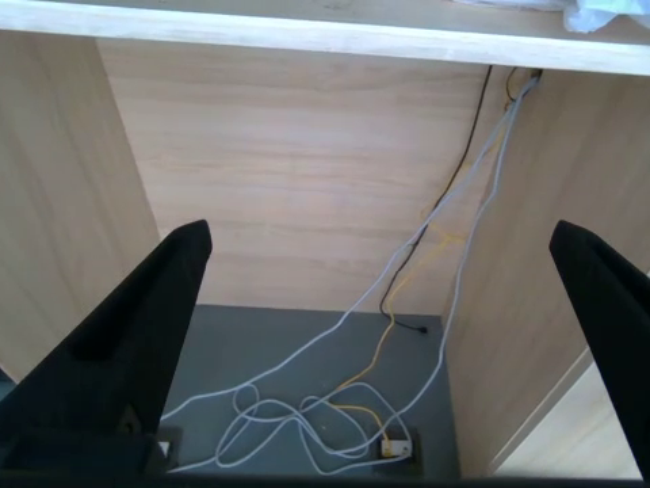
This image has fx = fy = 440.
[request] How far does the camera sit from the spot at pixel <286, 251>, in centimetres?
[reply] 112.6 centimetres
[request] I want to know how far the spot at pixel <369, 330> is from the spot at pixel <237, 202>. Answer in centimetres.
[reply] 50.0 centimetres
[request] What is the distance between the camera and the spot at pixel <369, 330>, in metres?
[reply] 1.228 metres
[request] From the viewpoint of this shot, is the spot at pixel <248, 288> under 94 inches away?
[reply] yes
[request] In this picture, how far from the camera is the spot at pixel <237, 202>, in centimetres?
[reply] 102.3 centimetres
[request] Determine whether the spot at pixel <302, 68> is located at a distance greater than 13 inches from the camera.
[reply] yes
